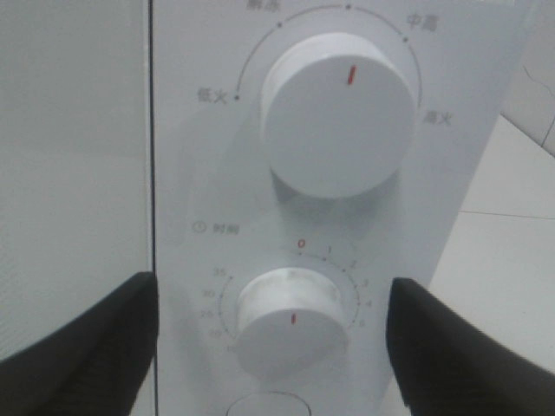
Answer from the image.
Can you tell me which is farther away, the spot at pixel (114,362) or the spot at pixel (207,169)?
A: the spot at pixel (207,169)
B: the spot at pixel (114,362)
-> A: the spot at pixel (207,169)
Can you tell me which is farther away, the spot at pixel (311,357) or the spot at pixel (280,139)?
A: the spot at pixel (280,139)
B: the spot at pixel (311,357)
-> B: the spot at pixel (311,357)
Can you tell me which is farther away, the spot at pixel (449,249) or the spot at pixel (414,146)?
A: the spot at pixel (414,146)
B: the spot at pixel (449,249)
-> B: the spot at pixel (449,249)
Tell me the distance between the camera and the spot at pixel (41,385).
A: 0.9in
B: 2.6in
C: 1.6in
-> B: 2.6in
Not the pixel distance, the real one: how far is the spot at pixel (41,385) from the spot at pixel (207,169)?
A: 2.7in
B: 5.9in
-> A: 2.7in
The spot at pixel (449,249) and the spot at pixel (114,362): distance?
A: 25.9in
B: 13.6in
-> B: 13.6in
